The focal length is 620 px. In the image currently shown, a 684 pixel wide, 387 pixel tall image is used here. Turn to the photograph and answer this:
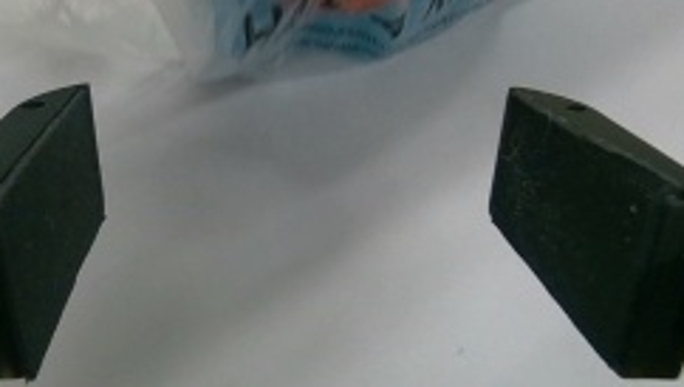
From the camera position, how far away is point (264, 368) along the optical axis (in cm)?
16.5

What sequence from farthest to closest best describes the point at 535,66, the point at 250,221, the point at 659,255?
the point at 535,66 > the point at 250,221 > the point at 659,255

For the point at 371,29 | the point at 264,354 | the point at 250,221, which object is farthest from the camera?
the point at 371,29

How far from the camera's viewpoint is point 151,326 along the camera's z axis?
0.167m

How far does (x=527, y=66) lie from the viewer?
0.240 metres

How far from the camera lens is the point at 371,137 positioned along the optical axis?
0.212 m

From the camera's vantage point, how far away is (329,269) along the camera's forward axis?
0.183 m

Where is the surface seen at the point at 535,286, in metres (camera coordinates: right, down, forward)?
(0.055, 0.026, 0.189)

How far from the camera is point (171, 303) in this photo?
0.171 m

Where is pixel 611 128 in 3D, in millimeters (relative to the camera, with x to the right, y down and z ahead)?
(39, -10, 96)

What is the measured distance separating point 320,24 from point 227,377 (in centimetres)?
11.6

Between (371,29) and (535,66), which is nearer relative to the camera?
(371,29)

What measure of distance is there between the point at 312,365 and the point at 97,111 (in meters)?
0.113

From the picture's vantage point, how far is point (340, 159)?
205mm

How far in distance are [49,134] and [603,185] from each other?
0.079 m

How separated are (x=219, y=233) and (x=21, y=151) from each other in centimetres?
10.7

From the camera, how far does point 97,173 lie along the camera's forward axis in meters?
0.107

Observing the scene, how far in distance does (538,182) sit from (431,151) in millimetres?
110

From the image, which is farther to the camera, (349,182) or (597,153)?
(349,182)

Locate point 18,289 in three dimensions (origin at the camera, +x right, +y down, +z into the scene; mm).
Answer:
(-41, 12, 74)

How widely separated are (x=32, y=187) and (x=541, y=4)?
0.767ft

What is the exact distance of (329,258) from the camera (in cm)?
18.5
